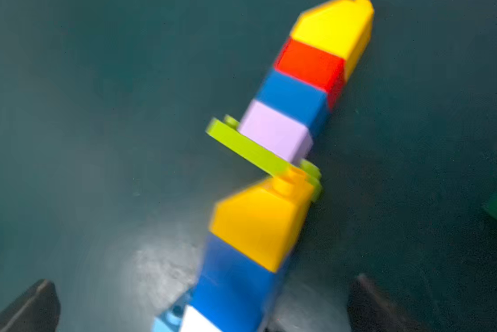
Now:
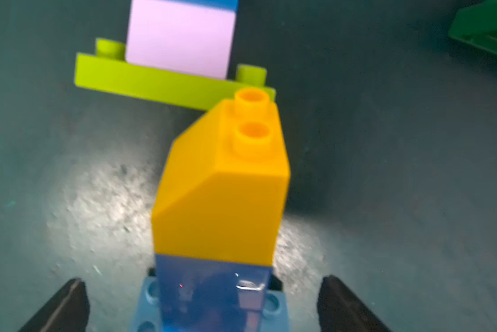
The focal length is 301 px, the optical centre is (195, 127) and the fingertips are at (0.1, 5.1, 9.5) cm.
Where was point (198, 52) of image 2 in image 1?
[279, 141]
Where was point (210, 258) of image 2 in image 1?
[240, 250]
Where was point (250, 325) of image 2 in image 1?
out of view
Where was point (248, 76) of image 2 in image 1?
[305, 167]
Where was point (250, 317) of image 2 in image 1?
[253, 324]
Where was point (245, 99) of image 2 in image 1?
[292, 170]
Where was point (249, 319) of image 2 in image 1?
[252, 326]
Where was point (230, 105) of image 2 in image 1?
[283, 172]
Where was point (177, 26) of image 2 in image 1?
[272, 123]
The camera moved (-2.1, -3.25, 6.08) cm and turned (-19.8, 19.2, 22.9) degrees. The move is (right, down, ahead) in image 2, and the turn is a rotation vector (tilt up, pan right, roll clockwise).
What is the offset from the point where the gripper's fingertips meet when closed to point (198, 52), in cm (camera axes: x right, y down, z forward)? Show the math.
Match in image 1: (279, 141)
Lens distortion: small
Without the rotation = (279, 141) rotated by (19.8, -19.2, -22.9) degrees = (157, 22)
Disparity in x = 157 − 198 = -41 px
Pixels from centre = 157 − 195 = -38 px
Depth = (focal length × move right − pixels from centre × move ahead) ÷ disparity = (301 × (-2.1) − (-38) × 6.08) ÷ (-41) = (-632.1 − (-231.04)) ÷ (-41) = -401.06 ÷ (-41) = 9.8 cm
Right of the camera = (x − centre x) × depth ÷ focal length = (198 − 195) × 9.8 ÷ 301 = 0.1 cm
Down from the camera = (y − centre y) × depth ÷ focal length = (52 − 127) × 9.8 ÷ 301 = -2.4 cm
From the fingertips = (right, down, depth) − fingertips = (0.1, -2.4, 9.8) − (0.1, 5.1, 9.5) = (0.0, -7.5, 0.3) cm
Between the fingers? no
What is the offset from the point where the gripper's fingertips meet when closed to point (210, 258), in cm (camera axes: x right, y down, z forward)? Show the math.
Match in image 1: (240, 250)
Lens distortion: small
Without the rotation = (240, 250) rotated by (19.8, -19.2, -22.9) degrees = (161, 135)
Disparity in y = 135 − 258 = -123 px
Pixels from centre = 135 − 127 = 8 px
Depth = (focal length × move down − pixels from centre × move ahead) ÷ disparity = (301 × (-3.25) − 8 × 6.08) ÷ (-123) = (-978.25 − 48.64) ÷ (-123) = -1026.89 ÷ (-123) = 8.3 cm
Right of the camera ≈ 0.4 cm
Down from the camera ≈ 3.4 cm
From the fingertips = (right, down, depth) − fingertips = (0.4, 3.4, 8.3) − (0.1, 5.1, 9.5) = (0.3, -1.7, -1.2) cm
Between the fingers? no
